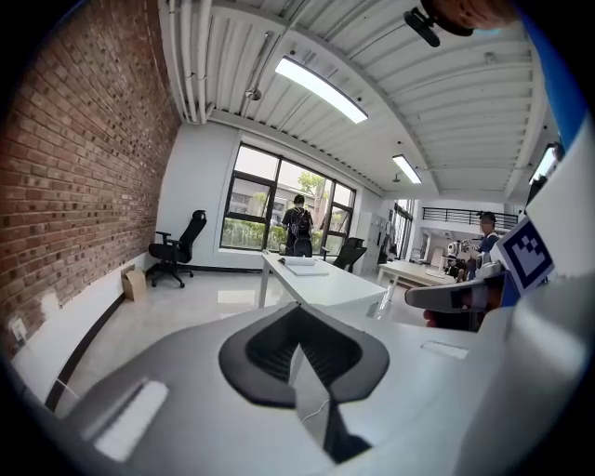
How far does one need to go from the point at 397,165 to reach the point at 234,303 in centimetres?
409.0

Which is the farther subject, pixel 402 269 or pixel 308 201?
pixel 308 201

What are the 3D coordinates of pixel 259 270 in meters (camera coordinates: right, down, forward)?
(-0.727, 0.712, 2.762)

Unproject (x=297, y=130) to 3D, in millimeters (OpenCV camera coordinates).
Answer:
(28, -2024, 2345)

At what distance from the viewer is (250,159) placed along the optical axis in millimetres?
2660

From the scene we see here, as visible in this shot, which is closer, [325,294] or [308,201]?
[325,294]

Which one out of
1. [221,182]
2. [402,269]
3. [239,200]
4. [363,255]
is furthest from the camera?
[363,255]

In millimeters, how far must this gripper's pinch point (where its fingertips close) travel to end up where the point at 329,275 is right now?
870

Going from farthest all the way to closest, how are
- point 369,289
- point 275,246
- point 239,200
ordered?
point 275,246
point 239,200
point 369,289

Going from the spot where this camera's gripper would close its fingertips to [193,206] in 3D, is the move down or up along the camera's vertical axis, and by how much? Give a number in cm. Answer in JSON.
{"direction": "up", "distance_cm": 53.2}

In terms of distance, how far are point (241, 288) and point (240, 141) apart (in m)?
2.752

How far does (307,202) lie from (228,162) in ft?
6.627

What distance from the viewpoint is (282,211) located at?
317.7 cm

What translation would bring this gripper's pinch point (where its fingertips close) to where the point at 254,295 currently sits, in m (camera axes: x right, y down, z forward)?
(-0.602, 0.811, 1.774)

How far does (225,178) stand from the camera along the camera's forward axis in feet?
7.335

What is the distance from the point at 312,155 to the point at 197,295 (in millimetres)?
3309

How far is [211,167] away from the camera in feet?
6.858

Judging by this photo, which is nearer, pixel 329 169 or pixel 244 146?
pixel 244 146

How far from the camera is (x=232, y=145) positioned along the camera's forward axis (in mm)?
2194

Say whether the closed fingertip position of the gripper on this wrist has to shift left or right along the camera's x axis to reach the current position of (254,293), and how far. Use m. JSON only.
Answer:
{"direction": "left", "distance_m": 0.614}

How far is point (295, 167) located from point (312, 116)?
1.380 metres

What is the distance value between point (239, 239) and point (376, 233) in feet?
12.326

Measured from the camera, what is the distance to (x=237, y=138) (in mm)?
2196

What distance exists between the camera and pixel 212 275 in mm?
2172

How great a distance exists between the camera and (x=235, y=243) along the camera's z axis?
273.9 centimetres

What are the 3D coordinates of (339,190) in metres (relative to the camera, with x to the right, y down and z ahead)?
(1.312, -1.342, 3.961)

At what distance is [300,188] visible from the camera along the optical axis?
3333 mm
